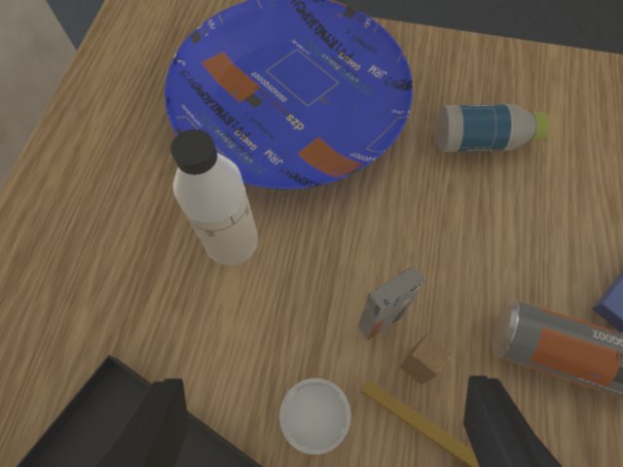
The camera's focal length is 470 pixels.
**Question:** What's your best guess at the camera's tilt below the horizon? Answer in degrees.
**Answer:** 66 deg

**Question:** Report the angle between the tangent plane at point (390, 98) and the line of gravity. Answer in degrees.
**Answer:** 60 deg

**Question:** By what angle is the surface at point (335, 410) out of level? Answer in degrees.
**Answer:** 0 deg

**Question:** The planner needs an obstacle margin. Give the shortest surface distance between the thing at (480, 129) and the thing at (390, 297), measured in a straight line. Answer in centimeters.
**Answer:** 17.4 cm

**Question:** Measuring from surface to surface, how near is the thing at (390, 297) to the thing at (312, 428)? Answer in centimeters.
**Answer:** 5.0 cm

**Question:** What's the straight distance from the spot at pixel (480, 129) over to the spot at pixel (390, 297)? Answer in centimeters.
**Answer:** 23.6 cm

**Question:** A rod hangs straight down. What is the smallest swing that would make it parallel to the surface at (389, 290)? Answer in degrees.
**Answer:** 90 deg

